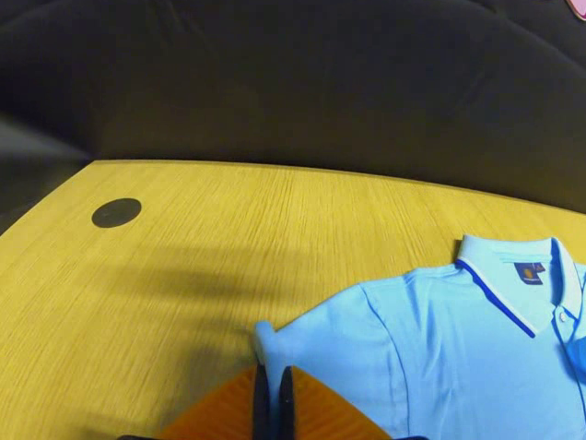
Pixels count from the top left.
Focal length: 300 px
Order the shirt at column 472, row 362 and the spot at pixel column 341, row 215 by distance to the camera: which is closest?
The shirt at column 472, row 362 is nearer the lens.
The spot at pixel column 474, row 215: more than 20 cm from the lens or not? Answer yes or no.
yes
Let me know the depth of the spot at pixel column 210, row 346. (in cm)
The camera is 16.1 cm from the spot at pixel column 210, row 346.
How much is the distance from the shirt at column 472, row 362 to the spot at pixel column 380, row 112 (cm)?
Around 26.0 cm.
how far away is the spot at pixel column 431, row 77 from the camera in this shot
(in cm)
The spot at pixel column 431, row 77 sits about 22.9 cm away.
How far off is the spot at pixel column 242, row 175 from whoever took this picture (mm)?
Approximately 318 mm.
